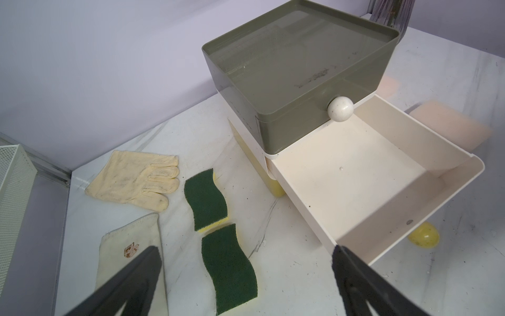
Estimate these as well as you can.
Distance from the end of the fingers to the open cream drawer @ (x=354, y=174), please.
Approximately 244 millimeters.
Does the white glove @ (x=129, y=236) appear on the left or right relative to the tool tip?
Left.
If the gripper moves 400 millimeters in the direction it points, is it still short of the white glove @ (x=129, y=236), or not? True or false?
False.
